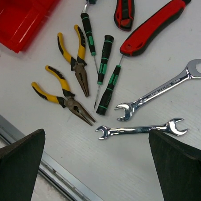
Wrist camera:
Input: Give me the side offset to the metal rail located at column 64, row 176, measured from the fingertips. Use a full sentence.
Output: Measured left/right from the fingertips, the metal rail located at column 64, row 176 sits 2.3 inches to the left.
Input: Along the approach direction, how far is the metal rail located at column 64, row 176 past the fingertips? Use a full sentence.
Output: Along where the gripper points, the separation between its tips and the metal rail located at column 64, row 176 is 1.4 inches.
